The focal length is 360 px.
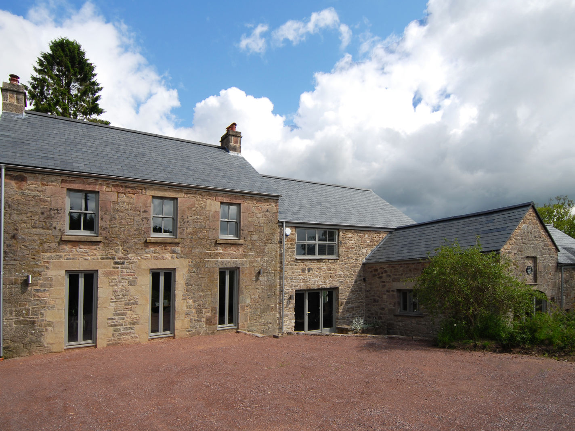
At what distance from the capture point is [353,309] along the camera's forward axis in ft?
58.4

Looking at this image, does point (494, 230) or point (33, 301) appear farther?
point (494, 230)

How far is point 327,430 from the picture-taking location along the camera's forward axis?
5679mm

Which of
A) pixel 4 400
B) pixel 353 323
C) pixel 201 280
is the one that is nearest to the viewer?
pixel 4 400

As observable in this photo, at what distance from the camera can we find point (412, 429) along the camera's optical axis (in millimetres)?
5748

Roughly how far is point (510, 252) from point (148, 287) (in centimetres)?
1329

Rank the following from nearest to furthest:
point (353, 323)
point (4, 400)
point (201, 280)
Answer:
point (4, 400), point (201, 280), point (353, 323)

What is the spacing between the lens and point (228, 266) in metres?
14.1

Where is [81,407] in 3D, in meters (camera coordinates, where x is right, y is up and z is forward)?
(-3.81, -3.56, 6.64)

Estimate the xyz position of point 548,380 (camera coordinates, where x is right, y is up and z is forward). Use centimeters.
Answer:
(587, -372, 809)

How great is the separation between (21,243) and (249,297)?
788 cm

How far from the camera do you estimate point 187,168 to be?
14.5 meters

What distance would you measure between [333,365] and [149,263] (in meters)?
7.10

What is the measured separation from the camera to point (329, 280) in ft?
56.8

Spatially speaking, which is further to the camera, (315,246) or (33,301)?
(315,246)

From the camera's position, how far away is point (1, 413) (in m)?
6.44

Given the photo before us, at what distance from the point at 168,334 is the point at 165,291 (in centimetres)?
152

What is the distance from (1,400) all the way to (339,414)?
660 cm

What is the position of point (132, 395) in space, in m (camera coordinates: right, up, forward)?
(-3.11, -3.61, 7.20)

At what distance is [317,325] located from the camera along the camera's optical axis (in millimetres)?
17285

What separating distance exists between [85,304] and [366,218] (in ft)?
45.0

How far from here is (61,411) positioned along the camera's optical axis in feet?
21.2

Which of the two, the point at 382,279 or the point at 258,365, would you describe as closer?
the point at 258,365
